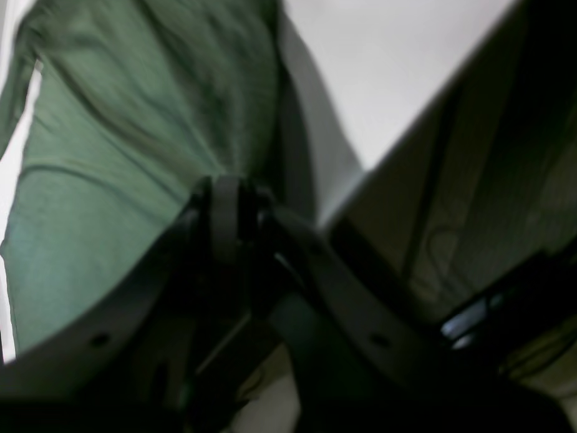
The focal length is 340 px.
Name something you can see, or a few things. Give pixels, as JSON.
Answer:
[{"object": "cloth", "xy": [121, 150]}]

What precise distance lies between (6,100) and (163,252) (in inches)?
28.16

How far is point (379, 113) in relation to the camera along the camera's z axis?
0.144m

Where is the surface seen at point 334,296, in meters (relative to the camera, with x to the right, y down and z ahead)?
(0.009, 0.016, 0.069)

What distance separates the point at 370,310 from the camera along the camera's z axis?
66 mm

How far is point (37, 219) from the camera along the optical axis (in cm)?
44.4

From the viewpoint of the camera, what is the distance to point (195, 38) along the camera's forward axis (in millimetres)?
216

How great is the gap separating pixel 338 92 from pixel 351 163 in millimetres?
33

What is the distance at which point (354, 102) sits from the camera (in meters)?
0.151

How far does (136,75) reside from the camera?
0.257 m

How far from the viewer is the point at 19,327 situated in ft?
1.710

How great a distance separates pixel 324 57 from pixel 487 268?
2.440 ft

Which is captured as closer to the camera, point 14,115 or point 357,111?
point 357,111

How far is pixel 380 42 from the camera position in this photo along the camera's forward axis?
0.144 m

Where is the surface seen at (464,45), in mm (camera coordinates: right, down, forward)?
(61, -60, 125)

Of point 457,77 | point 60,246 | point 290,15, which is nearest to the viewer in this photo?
point 457,77

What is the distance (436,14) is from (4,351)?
85.9 cm

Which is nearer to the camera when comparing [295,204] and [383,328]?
[383,328]
